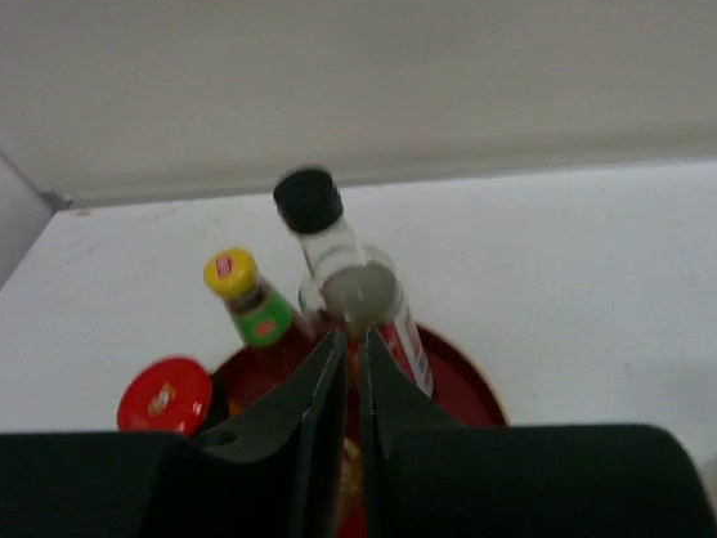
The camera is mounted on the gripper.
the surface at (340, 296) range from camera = 0.30 meters
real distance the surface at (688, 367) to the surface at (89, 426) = 0.55 meters
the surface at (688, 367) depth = 0.39 meters
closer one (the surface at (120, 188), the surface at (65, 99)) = the surface at (65, 99)
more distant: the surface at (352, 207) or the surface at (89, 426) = the surface at (352, 207)
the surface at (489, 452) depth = 0.03 meters
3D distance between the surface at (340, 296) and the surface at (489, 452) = 0.26 meters
